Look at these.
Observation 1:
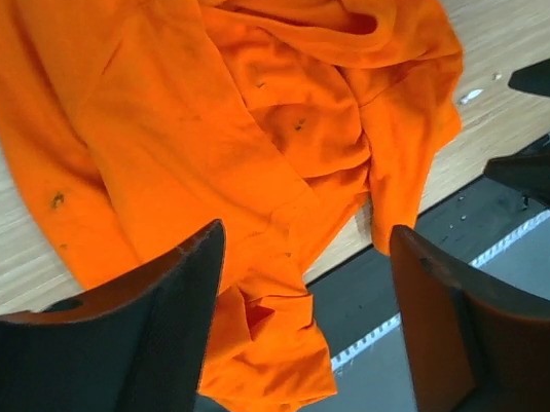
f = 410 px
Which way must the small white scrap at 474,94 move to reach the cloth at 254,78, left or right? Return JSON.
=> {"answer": "left"}
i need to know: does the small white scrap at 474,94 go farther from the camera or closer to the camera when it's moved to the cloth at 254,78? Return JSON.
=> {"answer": "closer"}
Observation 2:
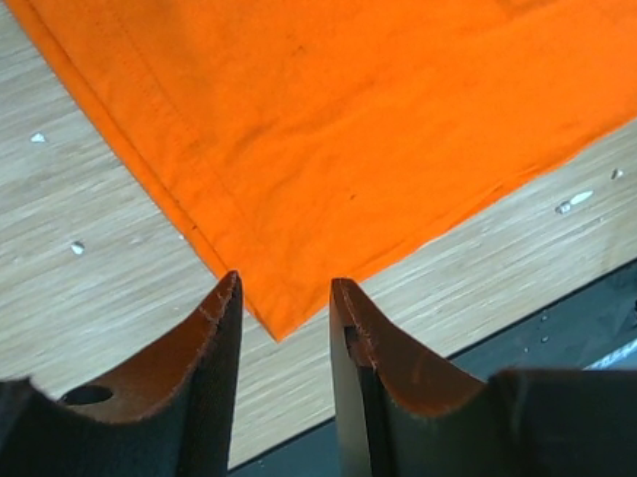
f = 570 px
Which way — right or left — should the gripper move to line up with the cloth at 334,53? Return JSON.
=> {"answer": "right"}
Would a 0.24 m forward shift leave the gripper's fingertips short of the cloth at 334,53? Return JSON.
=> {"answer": false}
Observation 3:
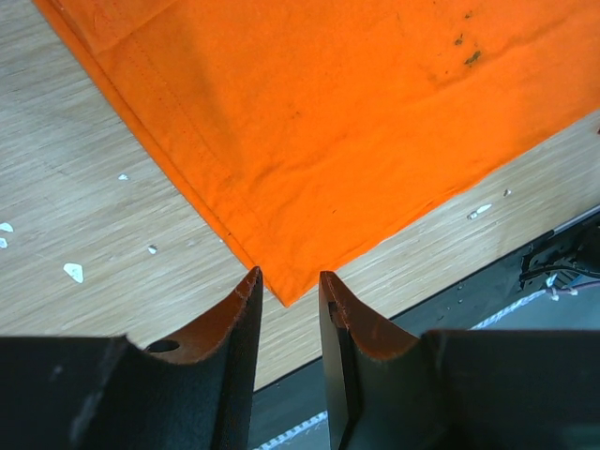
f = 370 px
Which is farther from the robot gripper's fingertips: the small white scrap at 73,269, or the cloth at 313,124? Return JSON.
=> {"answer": "small white scrap"}
